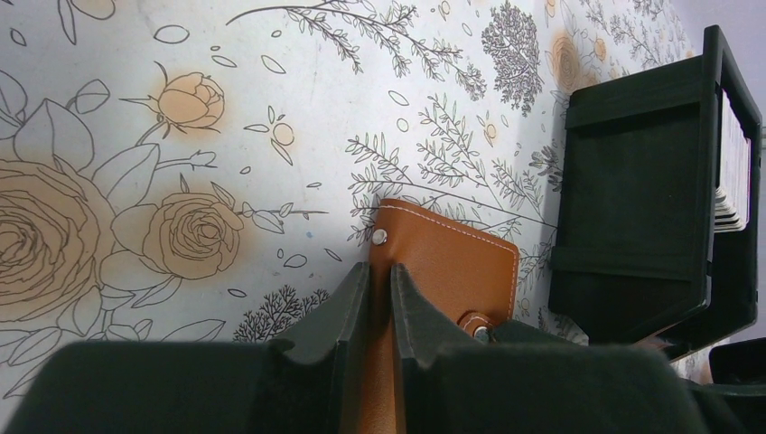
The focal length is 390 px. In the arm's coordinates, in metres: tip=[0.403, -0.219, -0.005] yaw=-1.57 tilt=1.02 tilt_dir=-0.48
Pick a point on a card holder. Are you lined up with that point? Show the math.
Card holder: pixel (461, 262)
Going straight down, the gripper lands at: (368, 268)
Offset right in the picture ≈ 0.038 m
Offset up in the picture ≈ 0.001 m
Picture right, in the arm's axes = (cos(yaw), sin(yaw)) = (cos(-1.57), sin(-1.57)) = (0.001, -1.000)
Picture up, in the arm's axes = (-sin(yaw), cos(yaw)) = (1.000, 0.001)
Move = offset right × picture right + offset up × picture up = 0.038 × (0.001, -1.000) + 0.001 × (1.000, 0.001) = (0.001, -0.038) m
Goal = tip + move = (0.403, -0.219) + (0.001, -0.038) = (0.404, -0.257) m
Distance to move = √(0.001² + (-0.038)²) = 0.038 m
Lined up (within 0.02 m)? 0.038 ≥ 0.02, so no
